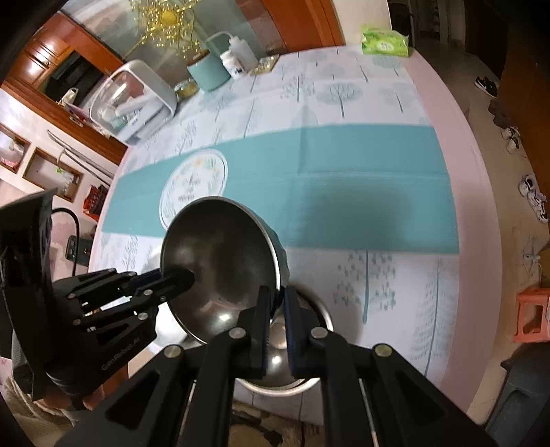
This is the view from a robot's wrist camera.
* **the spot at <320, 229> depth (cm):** 29
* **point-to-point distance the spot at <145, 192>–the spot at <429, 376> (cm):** 73
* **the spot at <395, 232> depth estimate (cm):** 25
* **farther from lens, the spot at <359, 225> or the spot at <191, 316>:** spot at <359, 225>
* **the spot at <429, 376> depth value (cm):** 17
